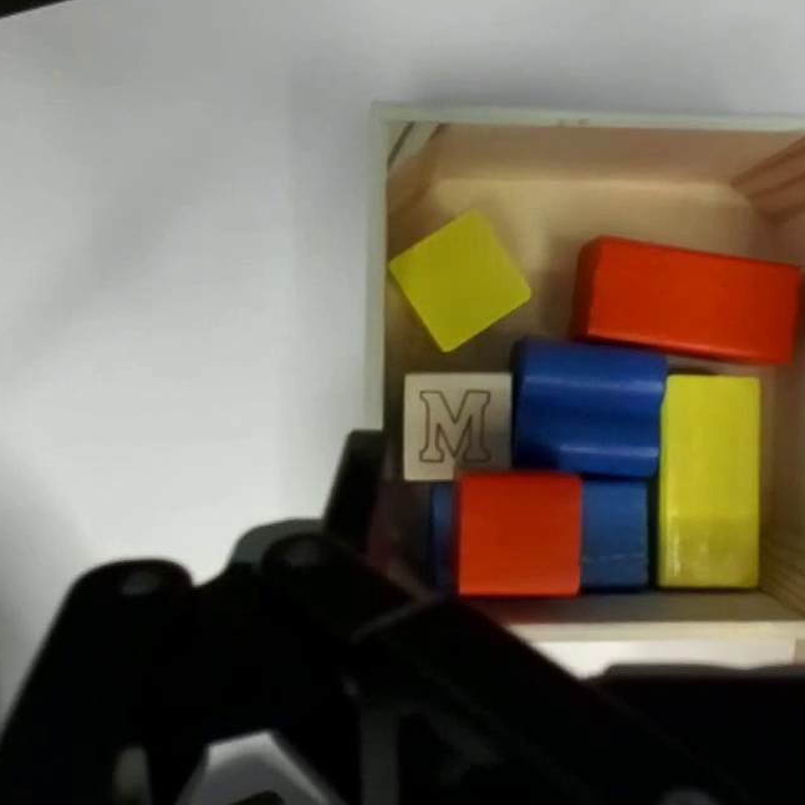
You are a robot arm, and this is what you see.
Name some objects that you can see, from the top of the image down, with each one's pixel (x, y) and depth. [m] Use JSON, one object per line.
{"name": "yellow block", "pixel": [459, 280], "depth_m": 0.262}
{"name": "red block", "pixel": [704, 305], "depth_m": 0.261}
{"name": "blue block", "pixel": [580, 408], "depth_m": 0.257}
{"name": "wooden letter block", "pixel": [452, 423], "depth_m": 0.259}
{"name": "yellow block", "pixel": [708, 489], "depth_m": 0.259}
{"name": "red block", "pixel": [519, 533], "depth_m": 0.233}
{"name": "blue block", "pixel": [442, 543], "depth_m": 0.246}
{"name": "blue block", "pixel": [615, 555], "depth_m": 0.254}

